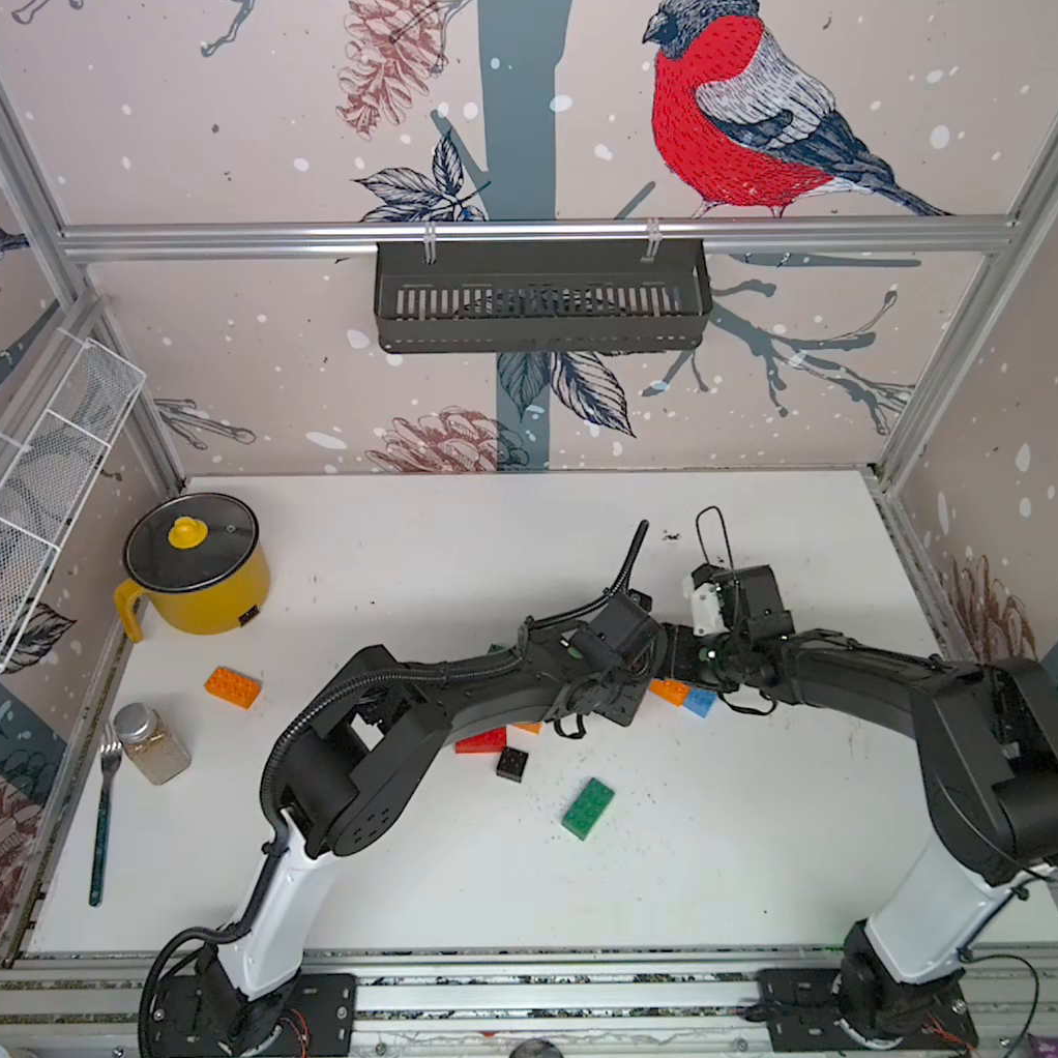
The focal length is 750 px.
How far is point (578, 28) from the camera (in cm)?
80.0
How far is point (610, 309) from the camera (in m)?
1.07
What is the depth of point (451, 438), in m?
1.23
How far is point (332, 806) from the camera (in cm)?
52.6
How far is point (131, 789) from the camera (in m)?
0.90
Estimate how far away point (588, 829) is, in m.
0.86
